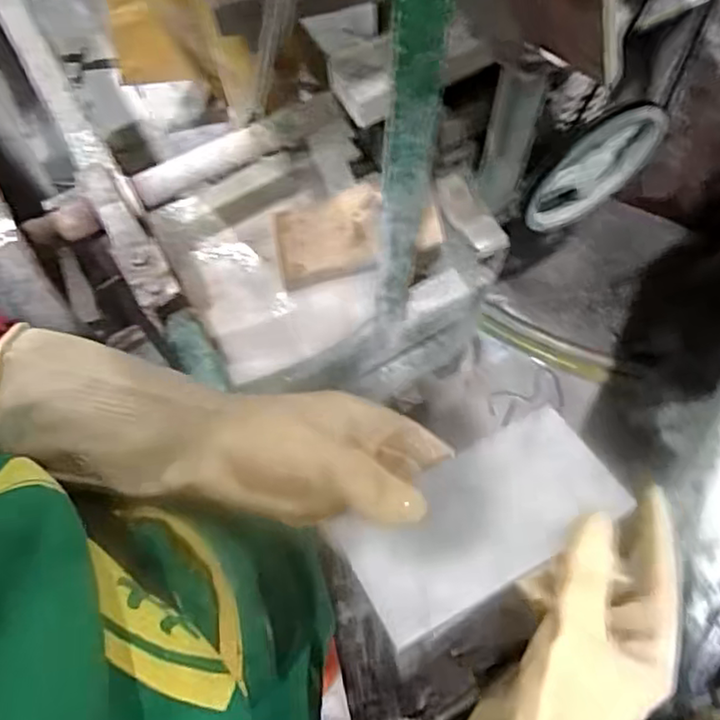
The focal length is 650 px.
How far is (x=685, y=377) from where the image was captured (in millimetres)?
1278

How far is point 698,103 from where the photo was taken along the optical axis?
1.166m

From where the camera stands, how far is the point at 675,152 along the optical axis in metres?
1.276

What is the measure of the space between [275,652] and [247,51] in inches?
29.49

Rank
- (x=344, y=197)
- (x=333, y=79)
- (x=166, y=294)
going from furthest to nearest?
(x=344, y=197) > (x=166, y=294) > (x=333, y=79)

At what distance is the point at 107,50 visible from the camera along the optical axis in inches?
63.25

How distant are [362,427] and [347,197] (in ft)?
2.062

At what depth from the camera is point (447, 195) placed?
0.941 meters

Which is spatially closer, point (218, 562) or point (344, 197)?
point (218, 562)

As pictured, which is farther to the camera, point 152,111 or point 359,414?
point 152,111

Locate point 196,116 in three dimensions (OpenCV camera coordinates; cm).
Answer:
(-39.8, -59.2, 157.9)

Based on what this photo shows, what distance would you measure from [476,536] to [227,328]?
2.219 feet

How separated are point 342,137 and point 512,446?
832 mm

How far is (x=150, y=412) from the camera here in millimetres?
342

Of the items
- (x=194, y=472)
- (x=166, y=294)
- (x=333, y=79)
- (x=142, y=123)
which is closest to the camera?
(x=194, y=472)

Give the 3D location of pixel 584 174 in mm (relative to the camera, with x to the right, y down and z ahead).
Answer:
(293, -242, 848)

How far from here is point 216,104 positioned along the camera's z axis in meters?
1.569

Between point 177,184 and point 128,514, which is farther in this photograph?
point 177,184

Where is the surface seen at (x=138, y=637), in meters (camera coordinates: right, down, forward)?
(-0.090, 0.113, 0.265)

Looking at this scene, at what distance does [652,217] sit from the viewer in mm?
1477

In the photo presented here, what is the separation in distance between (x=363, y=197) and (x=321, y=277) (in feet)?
0.427

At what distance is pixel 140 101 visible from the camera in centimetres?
158.9

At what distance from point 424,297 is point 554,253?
1.950 feet
